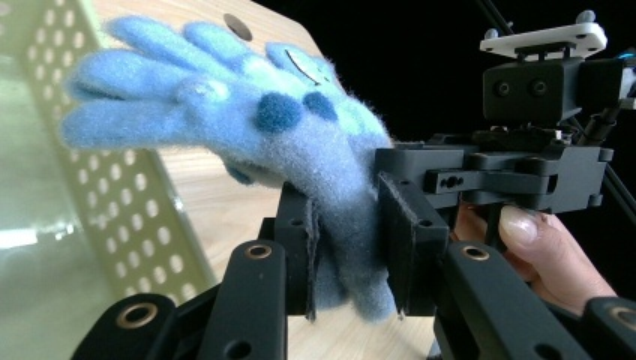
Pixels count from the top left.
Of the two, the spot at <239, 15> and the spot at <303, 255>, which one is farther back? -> The spot at <239, 15>
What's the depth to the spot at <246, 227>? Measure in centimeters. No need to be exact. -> 29 centimetres
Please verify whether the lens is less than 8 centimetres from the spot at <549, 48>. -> No
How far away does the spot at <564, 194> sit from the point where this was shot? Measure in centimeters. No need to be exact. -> 15 centimetres
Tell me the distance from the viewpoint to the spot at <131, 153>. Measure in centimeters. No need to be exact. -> 17 centimetres
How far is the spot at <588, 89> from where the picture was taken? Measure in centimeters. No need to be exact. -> 17 centimetres
